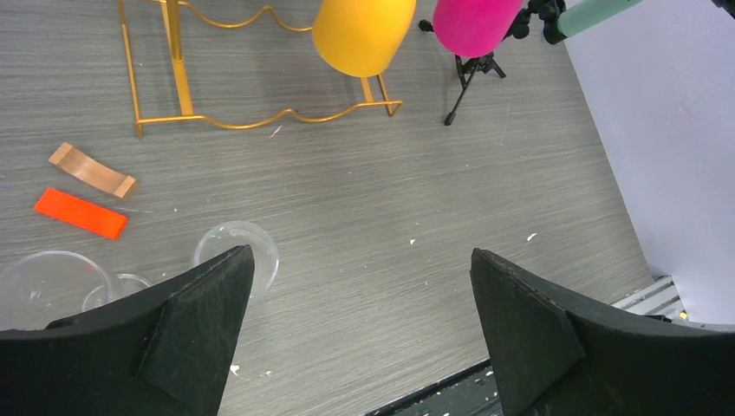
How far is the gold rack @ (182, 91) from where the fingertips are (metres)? about 0.370 metres
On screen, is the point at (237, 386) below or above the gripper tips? below
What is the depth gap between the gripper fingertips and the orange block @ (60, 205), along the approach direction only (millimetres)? about 161 millimetres
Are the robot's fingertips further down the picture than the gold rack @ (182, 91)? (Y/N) Y
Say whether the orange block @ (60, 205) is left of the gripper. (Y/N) Y
